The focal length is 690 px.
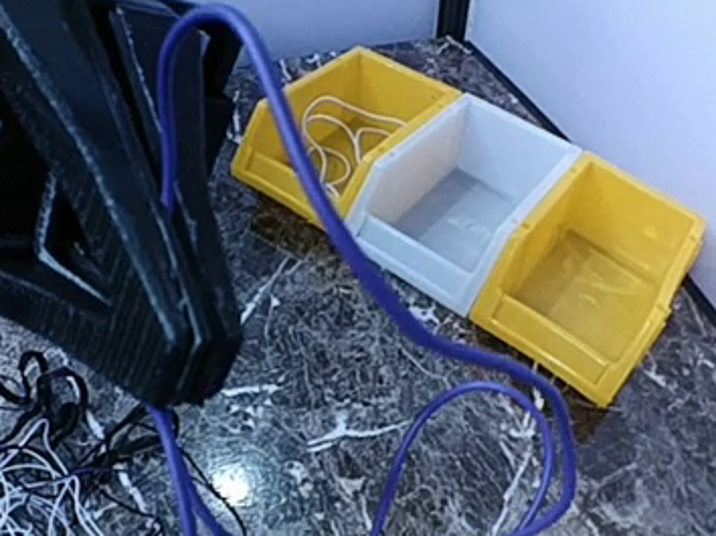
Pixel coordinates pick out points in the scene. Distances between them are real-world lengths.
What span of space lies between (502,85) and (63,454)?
23.95 inches

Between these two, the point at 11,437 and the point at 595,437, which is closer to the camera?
the point at 11,437

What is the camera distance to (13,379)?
45.3 centimetres

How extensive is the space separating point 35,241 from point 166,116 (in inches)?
1.64

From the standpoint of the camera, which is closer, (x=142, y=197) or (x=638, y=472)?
(x=142, y=197)

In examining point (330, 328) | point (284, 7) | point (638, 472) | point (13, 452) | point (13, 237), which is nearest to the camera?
point (13, 237)

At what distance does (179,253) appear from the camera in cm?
9.8

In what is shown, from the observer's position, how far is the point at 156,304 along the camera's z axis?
9.2cm

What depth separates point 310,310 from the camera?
526 mm

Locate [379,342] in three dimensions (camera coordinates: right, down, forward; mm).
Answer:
(16, 55, 509)

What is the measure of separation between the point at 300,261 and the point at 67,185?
45.7 cm

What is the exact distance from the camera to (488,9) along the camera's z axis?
32.19 inches

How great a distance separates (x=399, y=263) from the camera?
20.43 inches

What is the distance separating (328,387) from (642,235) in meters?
0.29

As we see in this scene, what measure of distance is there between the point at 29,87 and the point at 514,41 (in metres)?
0.77

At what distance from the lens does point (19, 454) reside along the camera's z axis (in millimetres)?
414

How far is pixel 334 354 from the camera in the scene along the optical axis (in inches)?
19.62

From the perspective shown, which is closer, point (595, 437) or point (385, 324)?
point (595, 437)

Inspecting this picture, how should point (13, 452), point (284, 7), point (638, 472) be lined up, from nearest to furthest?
point (13, 452) < point (638, 472) < point (284, 7)

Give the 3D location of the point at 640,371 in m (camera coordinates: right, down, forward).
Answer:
(0.221, 0.079, 0.509)

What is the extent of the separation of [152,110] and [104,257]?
0.03 metres

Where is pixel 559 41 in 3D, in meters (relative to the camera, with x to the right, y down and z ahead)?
(0.225, -0.242, 0.711)

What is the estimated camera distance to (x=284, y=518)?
0.41m
